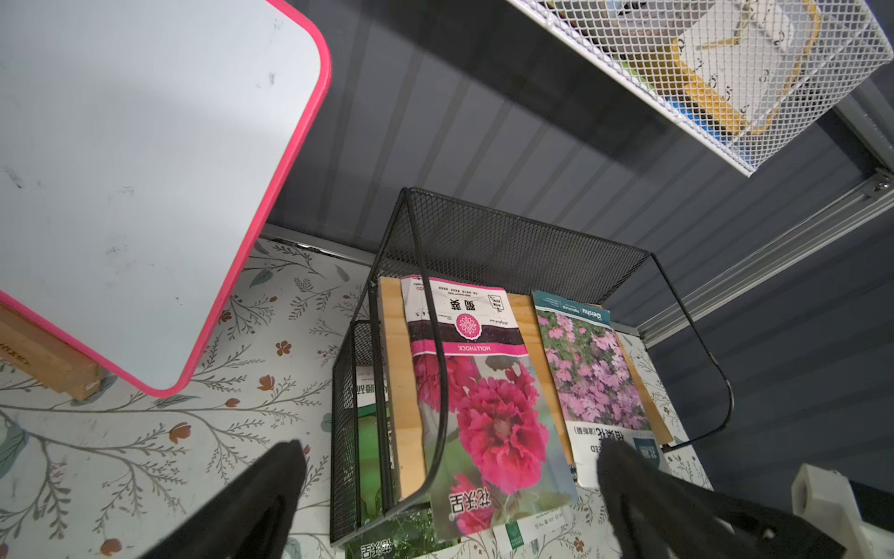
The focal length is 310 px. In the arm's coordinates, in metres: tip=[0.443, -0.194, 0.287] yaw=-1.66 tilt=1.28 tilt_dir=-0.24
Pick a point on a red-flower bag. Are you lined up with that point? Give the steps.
Red-flower bag: pixel (487, 415)
Where the gripper would land if lowered vertically: (306, 555)
Gap right in the image ≈ 0.082 m
Gap up in the image ≈ 0.063 m
Image right, in the arm's axes = (cos(yaw), sin(yaw)) = (cos(-1.66), sin(-1.66)) = (-0.089, -0.996)
Image up, in the arm's axes = (-sin(yaw), cos(yaw)) = (0.996, -0.089)
Move = gap right × image right + gap up × image up = 0.082 × (-0.089, -0.996) + 0.063 × (0.996, -0.089) = (0.055, -0.087) m
New position = tip + move = (0.443, -0.194) + (0.055, -0.087) = (0.498, -0.281) m
Distance to move = √(0.055² + (-0.087)²) = 0.103 m
Lined up (within 0.02 m)? 0.103 ≥ 0.02, so no
